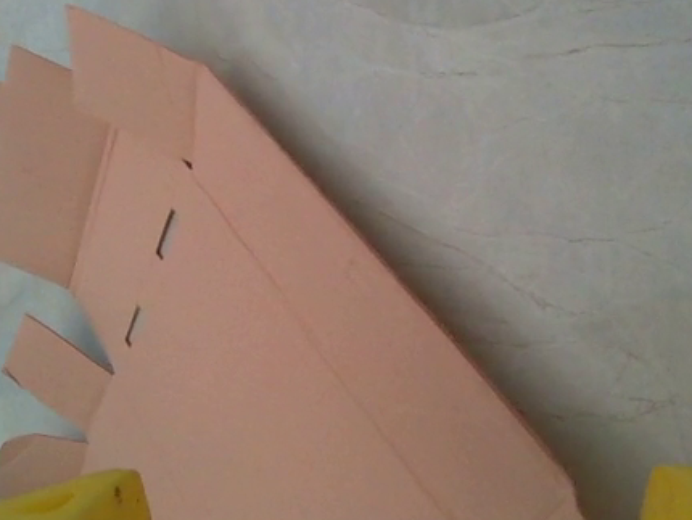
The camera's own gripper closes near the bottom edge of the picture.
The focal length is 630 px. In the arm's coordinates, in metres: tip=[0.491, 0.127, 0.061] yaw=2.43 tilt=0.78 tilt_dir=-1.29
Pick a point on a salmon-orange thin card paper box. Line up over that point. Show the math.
Salmon-orange thin card paper box: at (350, 493)
Going straight down, the gripper lands at: (527, 429)
Error right in the image ≈ -0.055 m
Error up in the image ≈ -0.031 m
Image right, in the arm's axes = (cos(yaw), sin(yaw)) = (cos(2.43), sin(2.43)) = (-0.757, 0.653)
Image up, in the arm's axes = (-sin(yaw), cos(yaw)) = (-0.653, -0.757)
Move = error right * image right + error up * image up = -0.055 * (-0.757, 0.653) + (-0.031) * (-0.653, -0.757) = (0.062, -0.012) m
New position = tip + move = (0.491, 0.127) + (0.062, -0.012) = (0.553, 0.115) m
Length of the move = sqrt(0.062^2 + (-0.012)^2) = 0.063 m
Lined up to begin with (within 0.02 m)? 0.063 >= 0.02, so no
